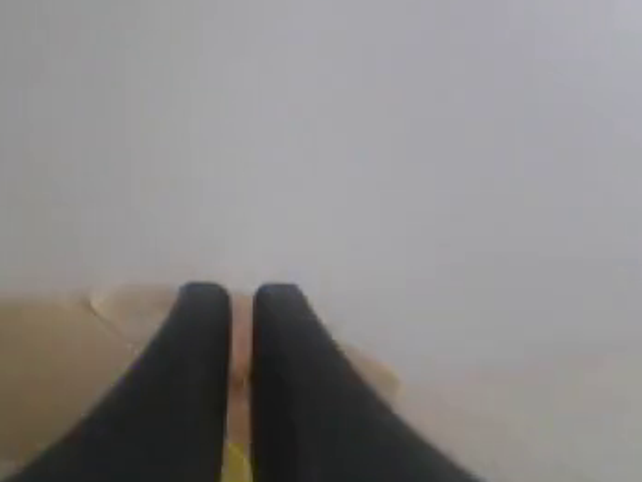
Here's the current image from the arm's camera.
> Say which is more distant from the camera: the spot at 412,303 or the spot at 95,381.
(1) the spot at 95,381
(2) the spot at 412,303
2
> Of the spot at 535,150 and the spot at 157,192, which sits deeper in the scene?
(1) the spot at 535,150
(2) the spot at 157,192
1
> Find the distance between the spot at 565,192 and the camera.
(1) 288.1 in
(2) 154.8 in
(3) 44.7 in
(4) 83.2 in
3
